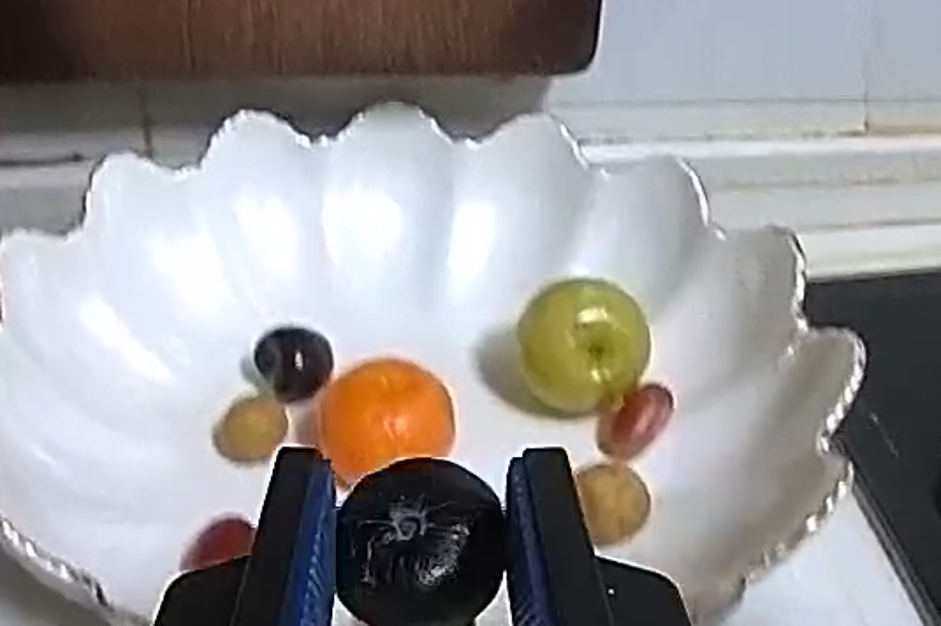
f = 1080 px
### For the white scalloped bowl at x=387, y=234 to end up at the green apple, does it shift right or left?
right

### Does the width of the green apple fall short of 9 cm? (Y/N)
Y

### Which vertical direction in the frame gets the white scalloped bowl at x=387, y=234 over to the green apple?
down

